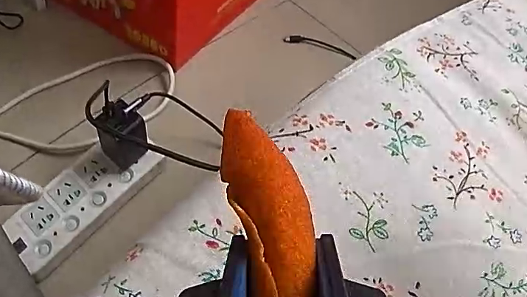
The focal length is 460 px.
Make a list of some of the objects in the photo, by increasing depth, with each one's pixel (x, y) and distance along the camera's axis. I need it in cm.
- white power strip: [44, 232], 41.8 cm
- black power adapter: [121, 132], 42.9 cm

